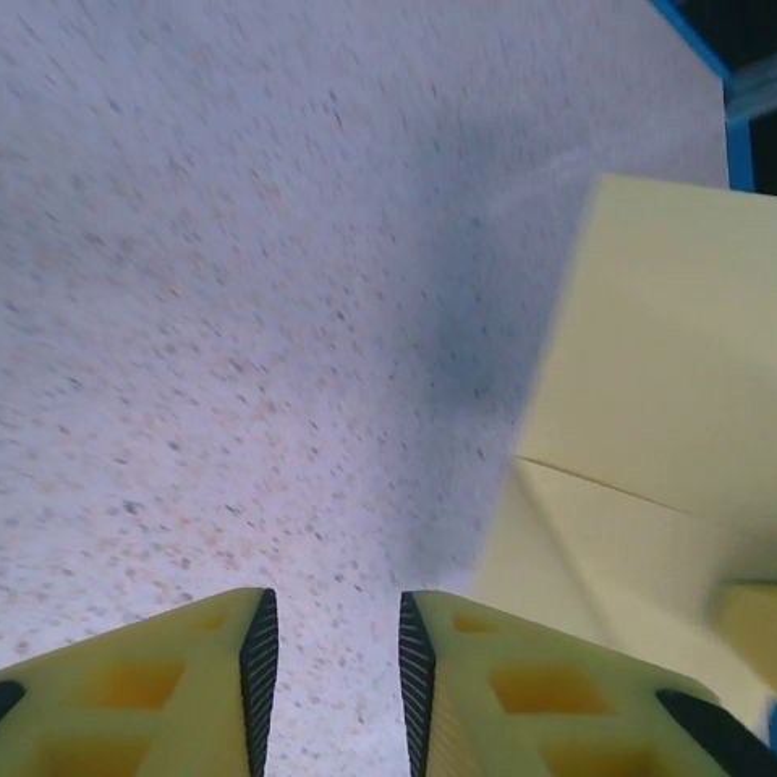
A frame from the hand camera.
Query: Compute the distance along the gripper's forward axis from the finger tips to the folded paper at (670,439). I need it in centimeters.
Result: Looks like 10.6 centimeters.
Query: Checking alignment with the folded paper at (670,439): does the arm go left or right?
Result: Easy: right.
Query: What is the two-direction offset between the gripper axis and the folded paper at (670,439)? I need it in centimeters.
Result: Shift 10.6 centimeters to the right and 3.3 centimeters down.
